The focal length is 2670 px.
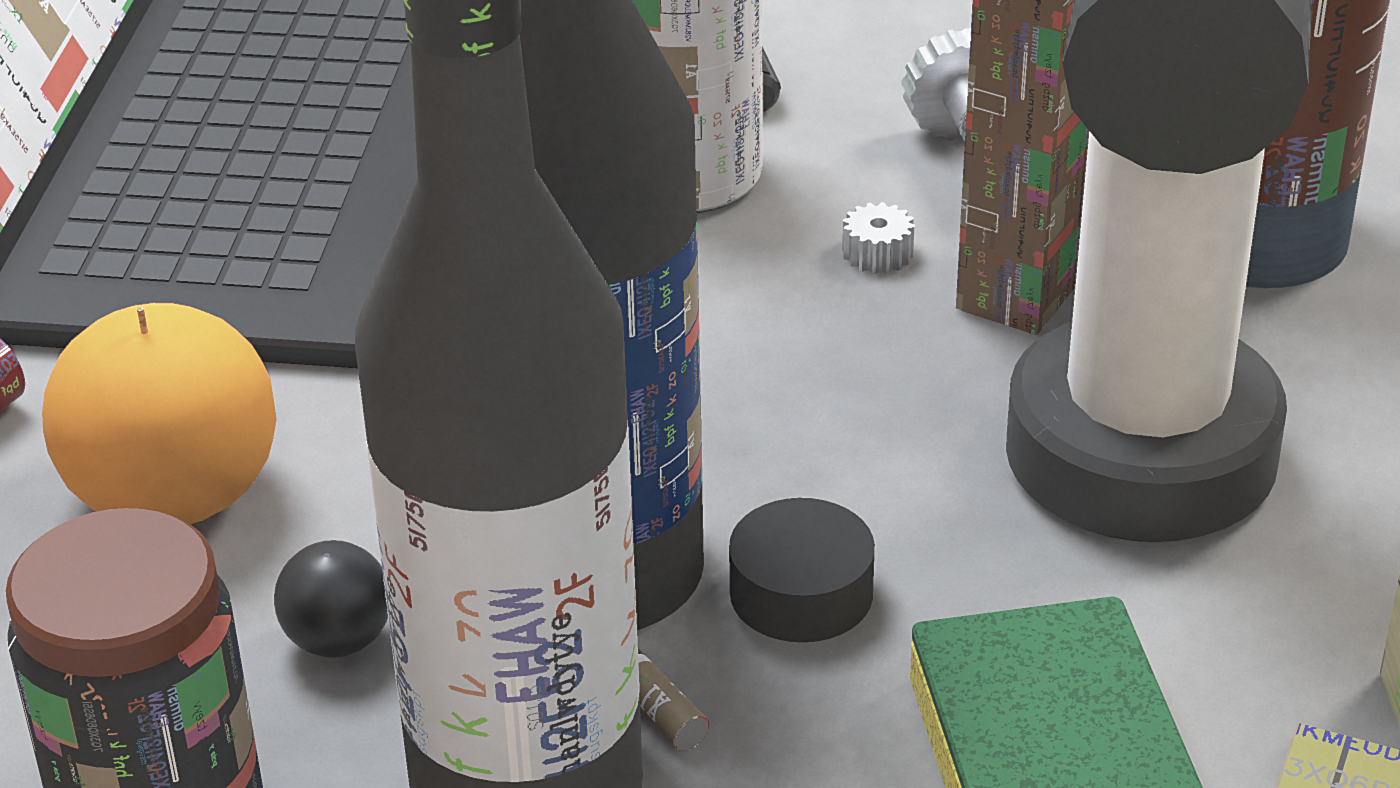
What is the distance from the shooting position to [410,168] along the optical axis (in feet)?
3.708

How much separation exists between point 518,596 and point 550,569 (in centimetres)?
1.3

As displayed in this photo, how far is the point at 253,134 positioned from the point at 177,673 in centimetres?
41.3

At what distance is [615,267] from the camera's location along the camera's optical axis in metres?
0.828

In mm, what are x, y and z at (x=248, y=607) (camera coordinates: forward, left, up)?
(938, 159, -75)

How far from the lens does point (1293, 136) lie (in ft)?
3.375

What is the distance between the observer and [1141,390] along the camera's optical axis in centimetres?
93.7

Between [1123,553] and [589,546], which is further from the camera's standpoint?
[1123,553]

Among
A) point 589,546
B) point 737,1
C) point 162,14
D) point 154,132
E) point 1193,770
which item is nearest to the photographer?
point 589,546

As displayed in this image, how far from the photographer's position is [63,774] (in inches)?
31.89

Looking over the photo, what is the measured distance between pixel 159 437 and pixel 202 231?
191 millimetres

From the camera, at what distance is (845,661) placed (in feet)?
2.994

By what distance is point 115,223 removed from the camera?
3.616ft

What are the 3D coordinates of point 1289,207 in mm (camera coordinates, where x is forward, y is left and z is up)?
(1050, -232, 73)

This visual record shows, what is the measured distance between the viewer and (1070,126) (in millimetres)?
1007

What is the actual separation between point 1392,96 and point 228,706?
2.050 ft

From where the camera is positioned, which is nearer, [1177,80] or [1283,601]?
[1177,80]
